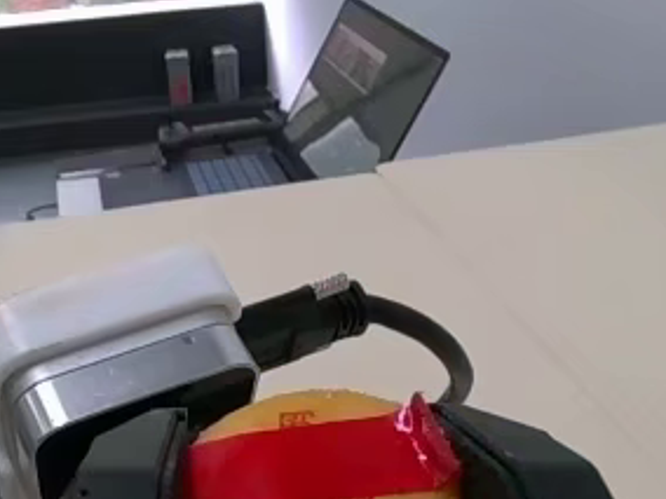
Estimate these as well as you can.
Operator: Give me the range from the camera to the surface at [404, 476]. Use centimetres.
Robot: The depth of the surface at [404, 476] is 8.6cm.
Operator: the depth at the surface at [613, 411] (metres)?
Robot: The depth of the surface at [613, 411] is 0.493m.
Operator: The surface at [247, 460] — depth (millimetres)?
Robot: The surface at [247, 460] is at a depth of 86mm.
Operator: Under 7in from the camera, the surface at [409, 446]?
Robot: yes
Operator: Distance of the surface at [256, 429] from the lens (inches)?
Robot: The surface at [256, 429] sits 3.5in from the camera.
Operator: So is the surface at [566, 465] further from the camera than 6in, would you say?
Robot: no
